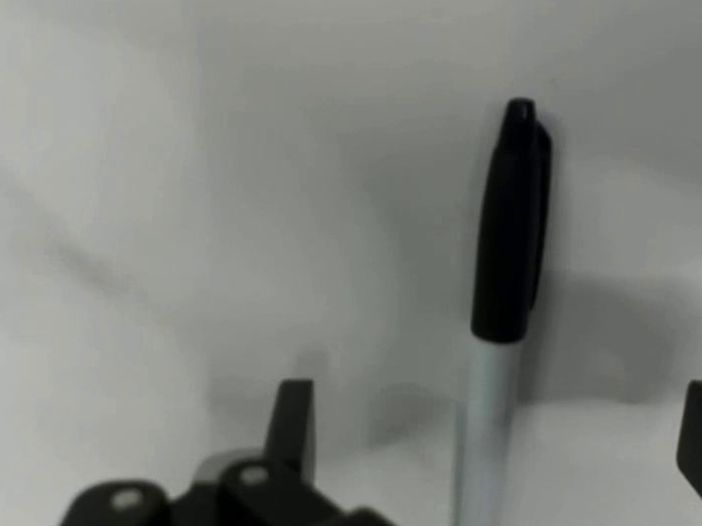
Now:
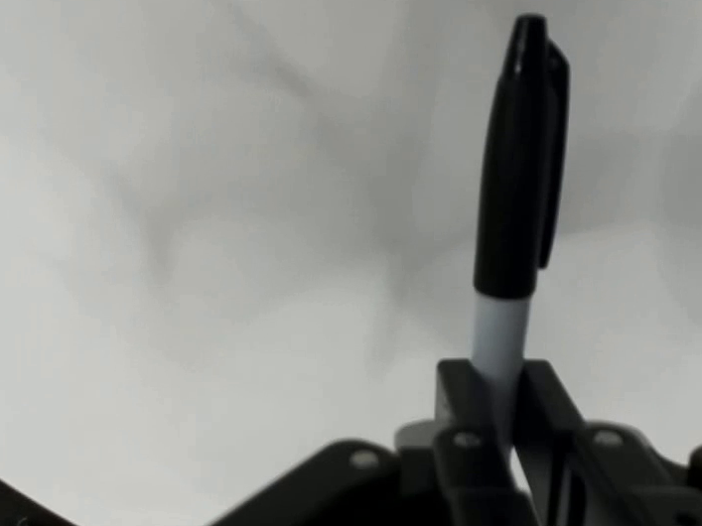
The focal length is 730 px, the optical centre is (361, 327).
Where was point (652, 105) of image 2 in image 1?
out of view
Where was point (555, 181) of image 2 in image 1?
moved
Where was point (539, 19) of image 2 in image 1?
moved
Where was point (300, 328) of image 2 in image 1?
out of view
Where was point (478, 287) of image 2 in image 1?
moved
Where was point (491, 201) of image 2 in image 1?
moved
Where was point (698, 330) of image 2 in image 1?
out of view
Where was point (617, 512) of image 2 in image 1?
on the gripper
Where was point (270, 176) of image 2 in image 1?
out of view
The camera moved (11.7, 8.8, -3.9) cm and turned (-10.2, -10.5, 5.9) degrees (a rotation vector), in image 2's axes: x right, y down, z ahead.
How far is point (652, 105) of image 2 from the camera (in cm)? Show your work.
Same point in image 1: out of view, so can't triangulate
Estimated depth ≈ 22.6 cm
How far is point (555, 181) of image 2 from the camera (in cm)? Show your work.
Same point in image 1: it moved, so can't triangulate
Estimated depth ≈ 15.8 cm
